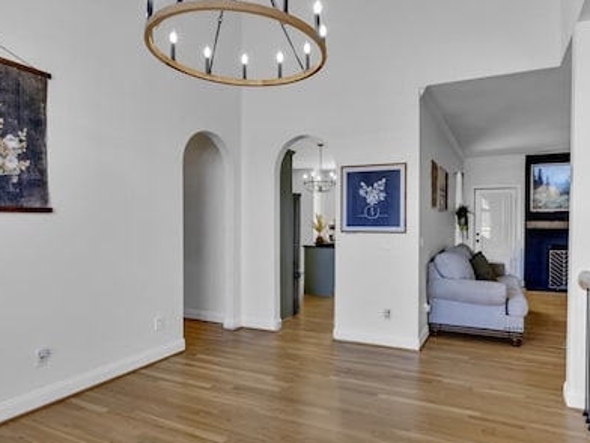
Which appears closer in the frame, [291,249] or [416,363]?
[416,363]

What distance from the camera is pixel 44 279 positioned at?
2991 millimetres

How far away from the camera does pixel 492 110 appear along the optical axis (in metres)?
4.57

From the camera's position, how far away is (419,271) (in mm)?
3943

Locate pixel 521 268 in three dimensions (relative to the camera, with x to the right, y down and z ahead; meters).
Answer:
(4.21, 0.88, 7.28)

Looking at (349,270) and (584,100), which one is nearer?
(584,100)

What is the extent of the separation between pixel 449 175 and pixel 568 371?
3670mm

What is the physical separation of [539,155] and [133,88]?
6.80 m

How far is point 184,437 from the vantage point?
2.48 m

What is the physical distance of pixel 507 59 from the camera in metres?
3.44

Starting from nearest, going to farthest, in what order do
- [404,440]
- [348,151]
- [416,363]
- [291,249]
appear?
[404,440]
[416,363]
[348,151]
[291,249]

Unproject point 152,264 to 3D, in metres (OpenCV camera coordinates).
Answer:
(-1.24, 0.38, 3.78)

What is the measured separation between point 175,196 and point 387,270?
85.8 inches

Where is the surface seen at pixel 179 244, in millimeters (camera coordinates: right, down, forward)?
(-1078, 223, 4057)

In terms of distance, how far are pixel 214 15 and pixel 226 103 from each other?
89 centimetres

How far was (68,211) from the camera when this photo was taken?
123 inches

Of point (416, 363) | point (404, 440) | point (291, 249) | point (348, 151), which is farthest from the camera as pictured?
point (291, 249)

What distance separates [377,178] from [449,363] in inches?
72.9

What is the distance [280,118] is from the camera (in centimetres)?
462

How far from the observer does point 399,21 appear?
13.0 ft

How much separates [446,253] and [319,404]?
2.47 metres

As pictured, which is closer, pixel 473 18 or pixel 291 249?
pixel 473 18

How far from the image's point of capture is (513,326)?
3.94m
